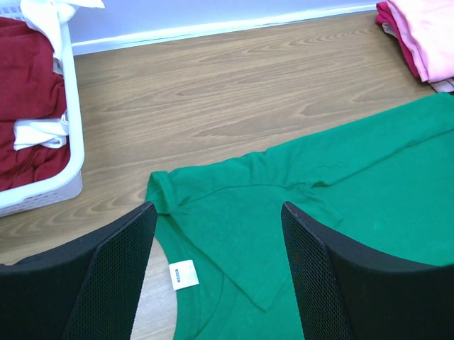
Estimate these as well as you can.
Q: Left or right of the claw is the white cloth near (47, 132)?
A: Left
Q: Left or right of the claw is the green cloth near (372, 176)?
A: Right
Q: What's the distance from my viewpoint to the white cloth near (47, 132)?
A: 0.367 metres
Q: How much farther forward along the gripper's axis is the green cloth near (372, 176) than the fingertips?
A: 0.190 metres
